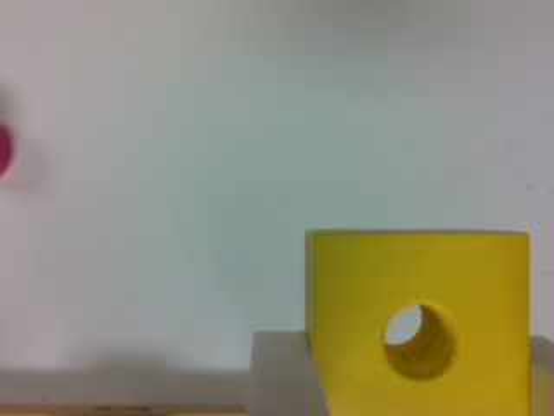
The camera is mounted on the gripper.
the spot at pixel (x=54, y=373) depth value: 30.9 centimetres.
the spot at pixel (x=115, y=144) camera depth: 30.2 centimetres.
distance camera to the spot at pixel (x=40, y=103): 30.2 centimetres.
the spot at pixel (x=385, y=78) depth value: 30.0 centimetres.
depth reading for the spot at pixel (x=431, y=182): 30.2 centimetres.
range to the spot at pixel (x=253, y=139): 30.2 centimetres.
